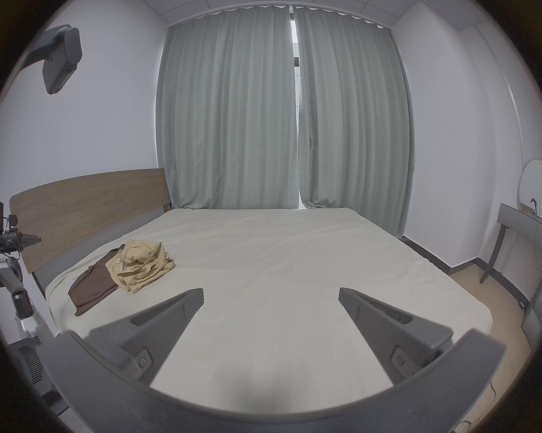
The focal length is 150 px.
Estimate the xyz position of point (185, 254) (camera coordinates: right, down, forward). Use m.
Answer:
(-0.415, 0.185, 0.641)

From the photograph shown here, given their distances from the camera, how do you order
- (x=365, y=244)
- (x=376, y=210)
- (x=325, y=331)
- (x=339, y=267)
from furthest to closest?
1. (x=376, y=210)
2. (x=365, y=244)
3. (x=339, y=267)
4. (x=325, y=331)

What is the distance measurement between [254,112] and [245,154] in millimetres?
414

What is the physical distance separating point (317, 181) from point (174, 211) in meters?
1.501

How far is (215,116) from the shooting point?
1189 mm

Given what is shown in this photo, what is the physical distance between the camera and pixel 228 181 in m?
1.411

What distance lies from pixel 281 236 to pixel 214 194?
95.2 centimetres

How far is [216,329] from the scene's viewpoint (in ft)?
1.007

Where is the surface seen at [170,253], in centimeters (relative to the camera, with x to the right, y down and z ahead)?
(-51.1, 18.8, 64.0)

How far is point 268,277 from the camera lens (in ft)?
1.660

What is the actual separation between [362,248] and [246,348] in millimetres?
678

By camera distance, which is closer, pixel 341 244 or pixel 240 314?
pixel 240 314

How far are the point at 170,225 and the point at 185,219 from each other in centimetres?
16.7

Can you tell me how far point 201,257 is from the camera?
62.9 centimetres

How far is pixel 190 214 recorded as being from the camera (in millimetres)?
1285

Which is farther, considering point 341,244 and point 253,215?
point 253,215

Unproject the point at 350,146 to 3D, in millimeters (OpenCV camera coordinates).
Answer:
(790, -697, 1245)

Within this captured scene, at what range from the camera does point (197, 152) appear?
1.309 m

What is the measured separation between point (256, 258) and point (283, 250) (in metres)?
0.143

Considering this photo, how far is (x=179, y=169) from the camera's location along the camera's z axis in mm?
1362

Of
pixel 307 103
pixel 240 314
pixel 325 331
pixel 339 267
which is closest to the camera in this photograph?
pixel 325 331

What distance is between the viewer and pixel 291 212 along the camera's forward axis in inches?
51.35

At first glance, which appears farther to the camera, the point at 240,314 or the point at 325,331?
the point at 240,314
